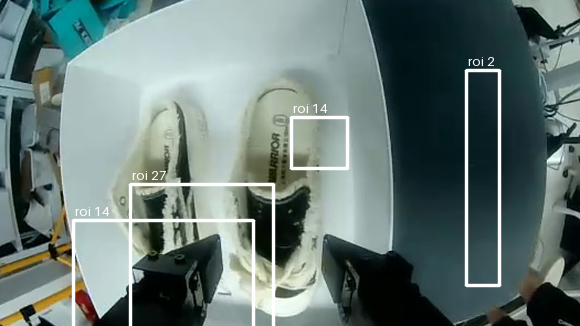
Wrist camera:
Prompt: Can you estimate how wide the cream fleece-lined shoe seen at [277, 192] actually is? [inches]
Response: 3.1 inches

